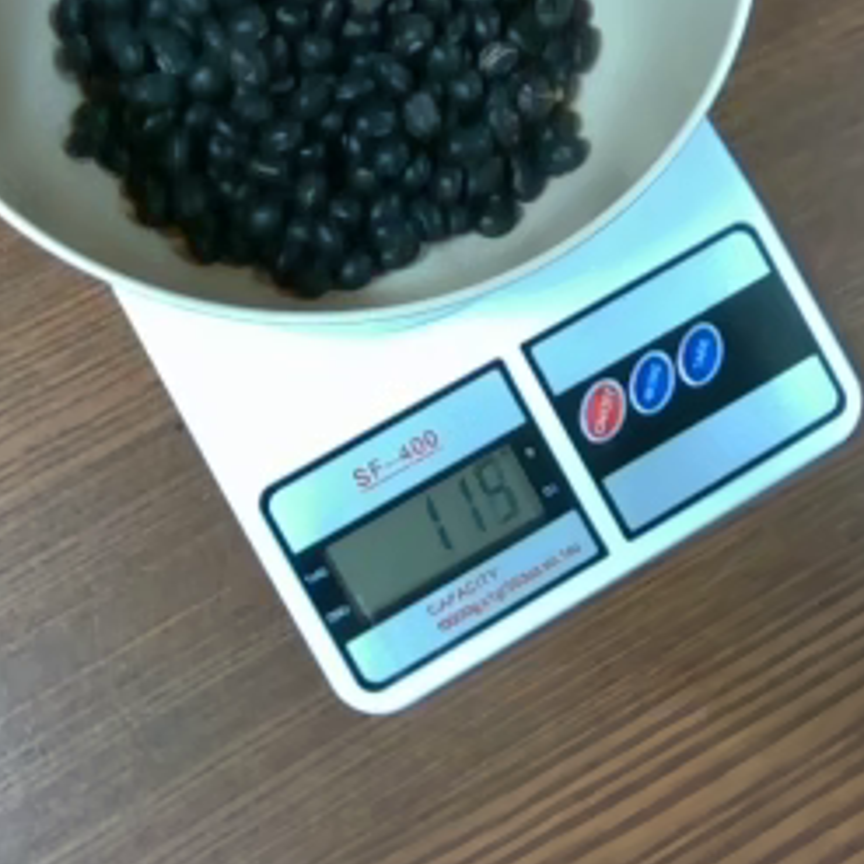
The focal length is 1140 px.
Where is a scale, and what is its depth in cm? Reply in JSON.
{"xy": [470, 459], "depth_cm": 27.7}
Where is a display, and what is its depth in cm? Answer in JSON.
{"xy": [432, 533], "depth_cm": 27.7}
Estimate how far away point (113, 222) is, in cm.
24.6
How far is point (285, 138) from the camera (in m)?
0.25
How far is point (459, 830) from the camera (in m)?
0.28
